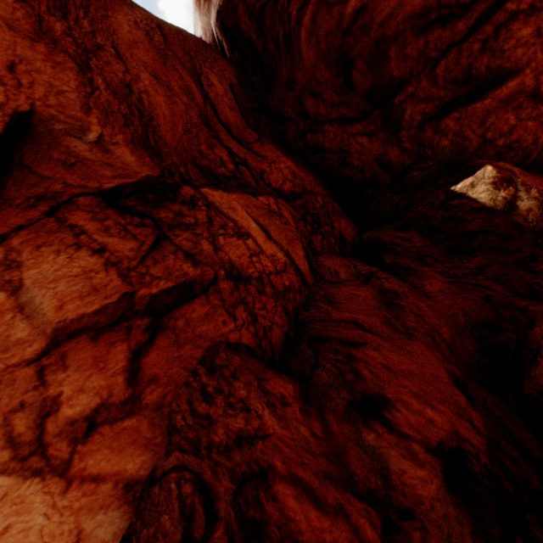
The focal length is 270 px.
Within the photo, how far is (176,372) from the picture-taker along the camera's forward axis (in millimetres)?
3299

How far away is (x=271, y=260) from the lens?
5.29m

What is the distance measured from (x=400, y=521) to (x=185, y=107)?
327 inches

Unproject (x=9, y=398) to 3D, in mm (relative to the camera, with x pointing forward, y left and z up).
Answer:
(2719, 2621, -1270)

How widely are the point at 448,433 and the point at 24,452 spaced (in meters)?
4.13

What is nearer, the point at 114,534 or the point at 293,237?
the point at 114,534

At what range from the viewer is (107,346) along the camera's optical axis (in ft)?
10.3

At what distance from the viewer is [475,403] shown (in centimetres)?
398

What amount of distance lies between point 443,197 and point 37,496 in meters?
8.85

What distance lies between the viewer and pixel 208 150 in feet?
21.3

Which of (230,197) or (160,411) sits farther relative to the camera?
(230,197)

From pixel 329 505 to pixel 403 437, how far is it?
110 centimetres

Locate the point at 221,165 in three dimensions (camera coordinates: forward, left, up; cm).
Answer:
(636, 116, 249)

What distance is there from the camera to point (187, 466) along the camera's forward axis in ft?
8.29

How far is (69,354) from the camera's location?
300cm

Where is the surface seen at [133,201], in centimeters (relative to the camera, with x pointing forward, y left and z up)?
(440, 223, 113)

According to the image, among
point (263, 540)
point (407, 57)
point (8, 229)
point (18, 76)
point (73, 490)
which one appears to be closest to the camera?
point (263, 540)

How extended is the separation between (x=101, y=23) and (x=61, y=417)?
844cm

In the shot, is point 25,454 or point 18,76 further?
point 18,76

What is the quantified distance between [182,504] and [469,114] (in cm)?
974

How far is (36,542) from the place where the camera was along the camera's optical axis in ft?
7.69

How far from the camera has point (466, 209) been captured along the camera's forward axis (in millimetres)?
6328

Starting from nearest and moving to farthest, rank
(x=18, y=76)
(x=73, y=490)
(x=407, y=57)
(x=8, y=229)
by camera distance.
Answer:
(x=73, y=490), (x=8, y=229), (x=18, y=76), (x=407, y=57)
